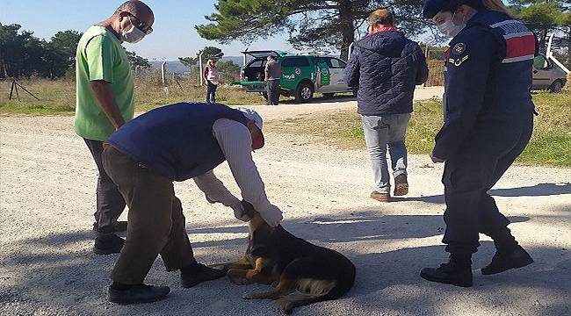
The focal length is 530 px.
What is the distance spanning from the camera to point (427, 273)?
360 cm

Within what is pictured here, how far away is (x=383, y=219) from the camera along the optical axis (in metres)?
4.99

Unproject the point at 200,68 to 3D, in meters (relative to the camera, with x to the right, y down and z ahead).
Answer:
(-3.92, -4.12, 24.27)

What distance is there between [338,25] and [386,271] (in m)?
24.3

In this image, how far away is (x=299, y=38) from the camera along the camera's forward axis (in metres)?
28.0

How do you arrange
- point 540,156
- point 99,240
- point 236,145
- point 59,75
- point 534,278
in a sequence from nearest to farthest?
point 236,145 → point 534,278 → point 99,240 → point 540,156 → point 59,75

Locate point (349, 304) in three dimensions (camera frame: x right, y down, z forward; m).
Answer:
(0.40, 0.91, 3.26)

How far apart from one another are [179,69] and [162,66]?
227 cm

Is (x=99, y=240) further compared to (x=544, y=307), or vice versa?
(x=99, y=240)

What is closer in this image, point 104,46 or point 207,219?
point 104,46

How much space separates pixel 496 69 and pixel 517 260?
134cm

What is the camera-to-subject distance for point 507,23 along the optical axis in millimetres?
3070

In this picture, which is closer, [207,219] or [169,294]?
[169,294]

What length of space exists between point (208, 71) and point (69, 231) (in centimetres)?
1309

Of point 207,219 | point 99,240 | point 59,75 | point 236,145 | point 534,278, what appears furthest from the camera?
point 59,75

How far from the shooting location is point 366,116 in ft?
18.0

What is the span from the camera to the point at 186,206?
558cm

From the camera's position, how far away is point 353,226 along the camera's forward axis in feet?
15.7

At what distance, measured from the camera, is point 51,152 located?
8875 mm

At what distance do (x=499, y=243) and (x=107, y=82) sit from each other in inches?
117

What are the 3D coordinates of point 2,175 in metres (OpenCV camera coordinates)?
(-3.86, 0.25, 7.15)

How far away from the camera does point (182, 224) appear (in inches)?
142

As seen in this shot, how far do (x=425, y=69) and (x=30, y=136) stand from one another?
8.61 m
